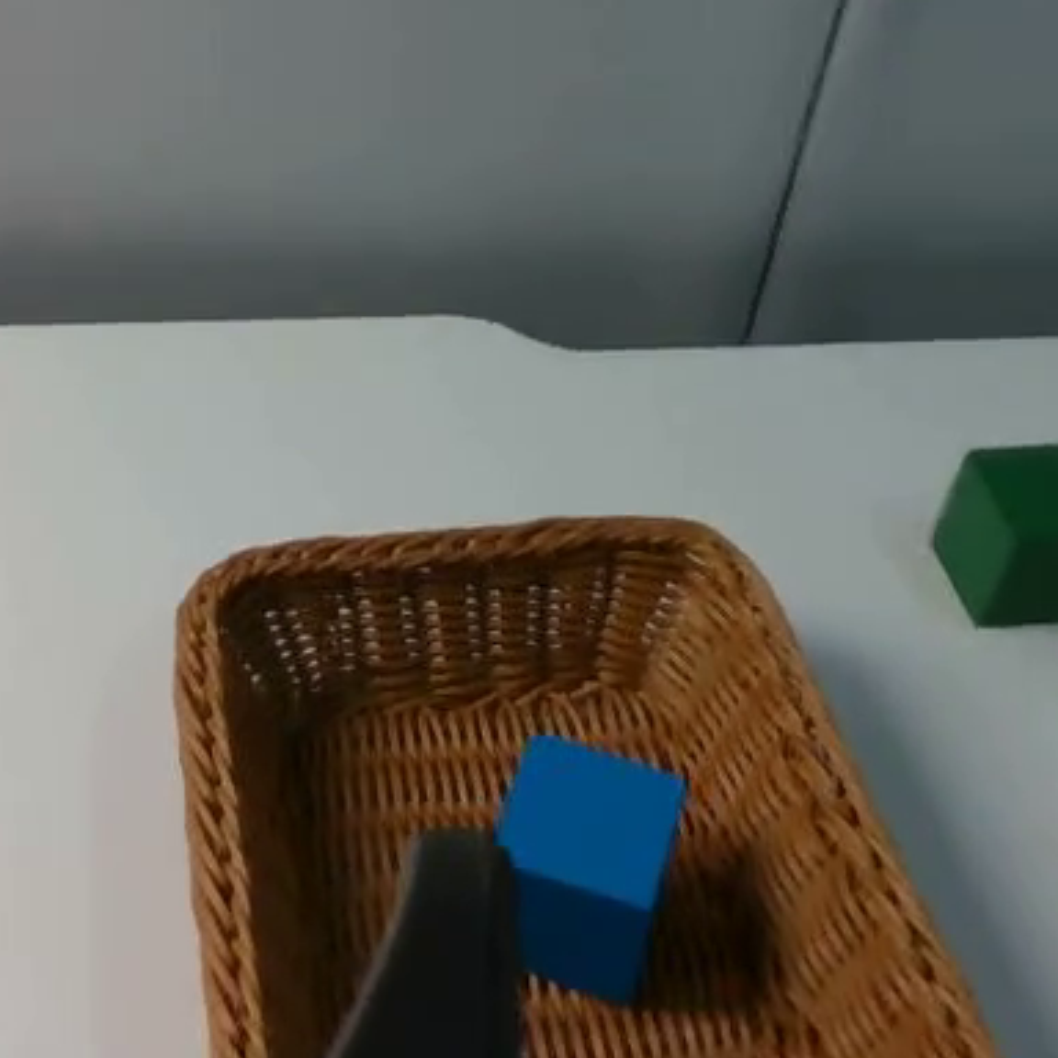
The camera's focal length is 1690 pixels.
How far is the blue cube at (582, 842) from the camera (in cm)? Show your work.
True span ≈ 6.8 cm
Edge pixels: (549, 979), (605, 754)
Span in pixels = √((605 − 549)² + (979 − 754)²) = 232 px
Distance from the camera = focal length × true span / span in pixels = 1690 × 6.8 / 232 = 49.5 cm
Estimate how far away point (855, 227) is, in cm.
81.2
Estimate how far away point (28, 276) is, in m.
0.800
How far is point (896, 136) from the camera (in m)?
0.779
